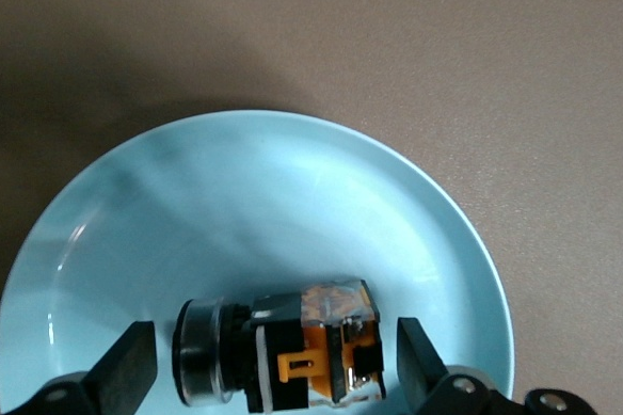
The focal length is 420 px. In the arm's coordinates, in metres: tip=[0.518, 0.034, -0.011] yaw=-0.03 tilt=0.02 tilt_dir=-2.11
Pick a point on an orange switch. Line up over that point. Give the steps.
Orange switch: pixel (301, 350)
Going straight down, the gripper lands at: (278, 329)
Offset right in the image ≈ 0.010 m
Offset up in the image ≈ 0.010 m, after correcting for the viewing angle (in raw pixels, the point is below the landing spot)
Image right, in the arm's axes = (cos(yaw), sin(yaw)) = (cos(-0.03), sin(-0.03)) = (1.000, -0.030)
Image up, in the arm's axes = (-sin(yaw), cos(yaw)) = (0.030, 1.000)
Move = offset right * image right + offset up * image up = 0.010 * (1.000, -0.030) + 0.010 * (0.030, 1.000) = (0.010, 0.010) m
Target = tip + move = (0.518, 0.034) + (0.010, 0.010) = (0.528, 0.044) m
Length of the move = sqrt(0.010^2 + 0.010^2) = 0.014 m
Lined up before the move (within 0.02 m)? 0.014 < 0.02, so yes
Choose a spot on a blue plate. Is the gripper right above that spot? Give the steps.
Blue plate: pixel (259, 201)
Going straight down, the gripper lands at: (278, 329)
Offset right in the image ≈ -0.006 m
Offset up in the image ≈ 0.053 m
Image right, in the arm's axes = (cos(yaw), sin(yaw)) = (cos(-0.03), sin(-0.03)) = (1.000, -0.030)
Image up, in the arm's axes = (-sin(yaw), cos(yaw)) = (0.030, 1.000)
Move = offset right * image right + offset up * image up = -0.006 * (1.000, -0.030) + 0.053 * (0.030, 1.000) = (-0.004, 0.053) m
Target = tip + move = (0.518, 0.034) + (-0.004, 0.053) = (0.514, 0.087) m
Length of the move = sqrt((-0.004)^2 + 0.053^2) = 0.053 m
Lined up (within 0.02 m)? 0.053 >= 0.02, so no
